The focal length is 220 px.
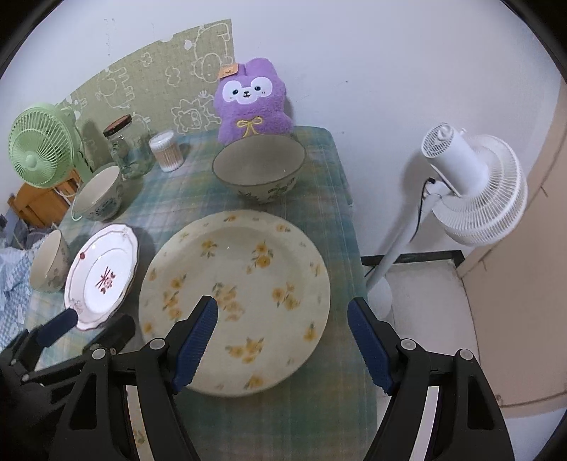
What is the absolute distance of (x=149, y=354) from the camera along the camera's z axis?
0.061 m

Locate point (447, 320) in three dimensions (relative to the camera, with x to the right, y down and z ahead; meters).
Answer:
(0.837, 0.393, 0.820)

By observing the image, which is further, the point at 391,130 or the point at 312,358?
the point at 391,130

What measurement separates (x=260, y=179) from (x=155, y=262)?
190 mm

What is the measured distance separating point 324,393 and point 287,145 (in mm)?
312

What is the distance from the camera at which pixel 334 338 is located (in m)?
0.202

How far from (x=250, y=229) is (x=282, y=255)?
4.9cm

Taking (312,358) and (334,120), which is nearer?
(312,358)

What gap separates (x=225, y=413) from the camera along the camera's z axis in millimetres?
162

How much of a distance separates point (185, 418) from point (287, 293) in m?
0.182

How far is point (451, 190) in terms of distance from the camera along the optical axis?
0.372 meters

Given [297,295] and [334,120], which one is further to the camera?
[334,120]

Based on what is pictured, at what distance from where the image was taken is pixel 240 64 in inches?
12.52

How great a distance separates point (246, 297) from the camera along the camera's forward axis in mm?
231

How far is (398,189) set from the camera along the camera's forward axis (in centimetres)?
61.1

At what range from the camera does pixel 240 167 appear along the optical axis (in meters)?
0.305

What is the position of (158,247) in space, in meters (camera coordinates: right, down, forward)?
(-0.182, 0.006, 0.285)
